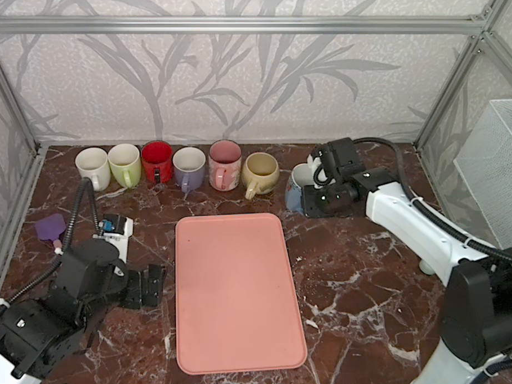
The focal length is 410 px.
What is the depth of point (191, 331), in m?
0.872
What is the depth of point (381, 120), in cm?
123.1
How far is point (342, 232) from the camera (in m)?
1.043
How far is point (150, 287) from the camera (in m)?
0.646
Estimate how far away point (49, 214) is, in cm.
108.5
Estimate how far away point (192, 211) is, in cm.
108.5
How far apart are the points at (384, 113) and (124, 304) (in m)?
0.956
